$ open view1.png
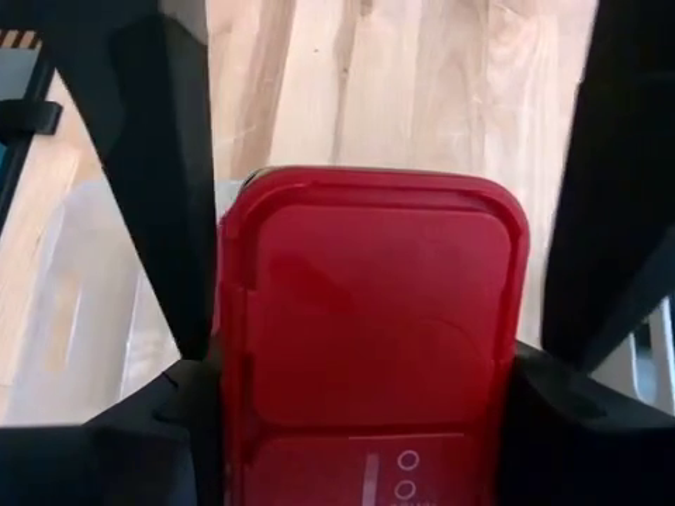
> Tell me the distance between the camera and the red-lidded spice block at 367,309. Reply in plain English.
The depth is 6.9 cm.
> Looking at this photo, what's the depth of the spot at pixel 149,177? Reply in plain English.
About 6.2 cm from the camera.
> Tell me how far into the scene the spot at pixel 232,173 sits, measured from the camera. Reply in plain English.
I'd estimate 31.0 cm.
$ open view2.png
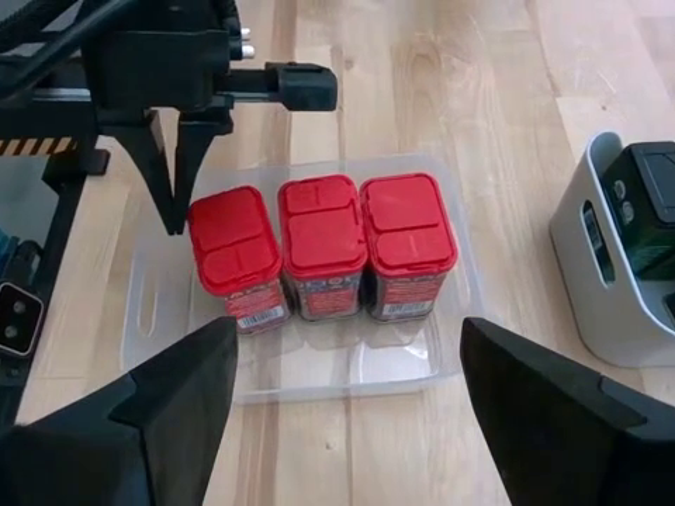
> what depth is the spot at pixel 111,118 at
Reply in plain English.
I'd say 21.8 cm.
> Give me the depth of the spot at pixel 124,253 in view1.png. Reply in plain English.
Roughly 29.7 cm from the viewpoint.
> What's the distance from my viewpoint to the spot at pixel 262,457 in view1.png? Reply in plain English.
The camera is 7.1 cm from the spot at pixel 262,457 in view1.png.
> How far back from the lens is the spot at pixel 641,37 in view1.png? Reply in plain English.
It's roughly 7.9 cm from the lens.
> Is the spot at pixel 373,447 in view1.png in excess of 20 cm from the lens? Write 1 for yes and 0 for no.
0
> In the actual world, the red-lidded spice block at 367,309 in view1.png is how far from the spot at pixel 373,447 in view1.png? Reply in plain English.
2.3 cm
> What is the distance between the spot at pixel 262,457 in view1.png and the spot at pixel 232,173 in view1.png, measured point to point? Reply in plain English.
Looks like 26.1 cm.
